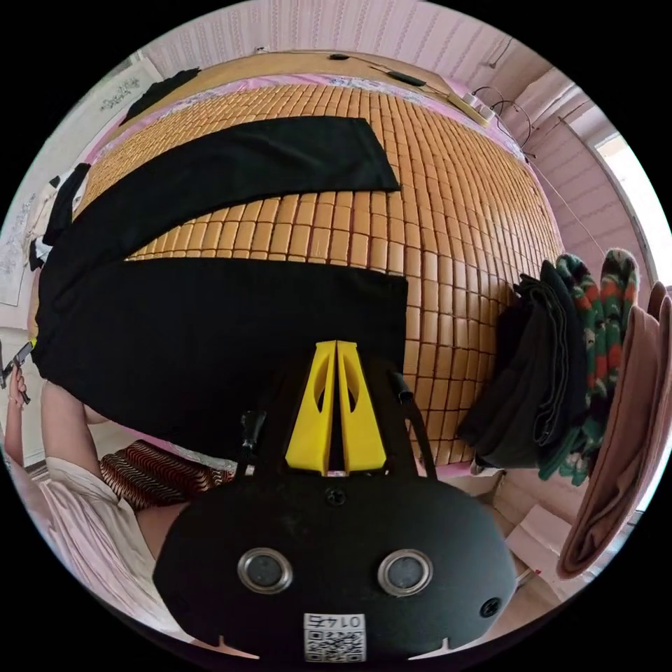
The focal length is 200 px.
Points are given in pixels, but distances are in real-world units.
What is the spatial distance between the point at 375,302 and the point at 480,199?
31.2cm

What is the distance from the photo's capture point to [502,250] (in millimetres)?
242

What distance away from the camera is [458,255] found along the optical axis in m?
0.23

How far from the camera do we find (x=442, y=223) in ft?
0.75

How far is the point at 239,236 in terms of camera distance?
20.1cm

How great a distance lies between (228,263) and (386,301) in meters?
0.19

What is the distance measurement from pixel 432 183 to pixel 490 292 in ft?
0.65

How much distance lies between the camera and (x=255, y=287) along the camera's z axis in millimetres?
200

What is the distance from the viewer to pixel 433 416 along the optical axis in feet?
0.71

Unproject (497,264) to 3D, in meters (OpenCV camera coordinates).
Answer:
(0.258, -0.125, 0.237)

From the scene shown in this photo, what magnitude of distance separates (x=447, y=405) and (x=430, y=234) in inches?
8.86

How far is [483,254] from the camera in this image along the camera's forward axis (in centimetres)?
23.3

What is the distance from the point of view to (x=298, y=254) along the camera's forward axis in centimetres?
20.7

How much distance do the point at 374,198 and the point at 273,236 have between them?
0.473 feet

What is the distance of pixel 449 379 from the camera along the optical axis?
0.720 ft

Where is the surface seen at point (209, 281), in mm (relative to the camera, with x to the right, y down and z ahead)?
(-149, -71, 195)

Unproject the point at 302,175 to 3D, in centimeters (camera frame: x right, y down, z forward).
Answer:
(-4.8, -22.7, 20.8)

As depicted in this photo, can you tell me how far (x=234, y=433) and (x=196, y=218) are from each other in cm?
28.4
